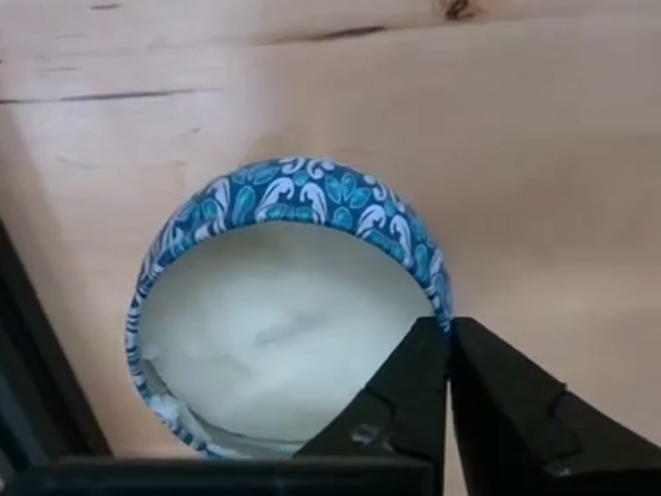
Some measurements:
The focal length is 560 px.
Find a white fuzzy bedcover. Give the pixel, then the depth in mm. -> I don't see a white fuzzy bedcover.
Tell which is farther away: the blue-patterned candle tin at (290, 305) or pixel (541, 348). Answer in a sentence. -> Between pixel (541, 348) and the blue-patterned candle tin at (290, 305), the one that lies farther from the camera is pixel (541, 348).
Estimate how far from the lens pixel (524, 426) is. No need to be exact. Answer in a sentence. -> By my estimate, pixel (524, 426) is 62 mm from the camera.
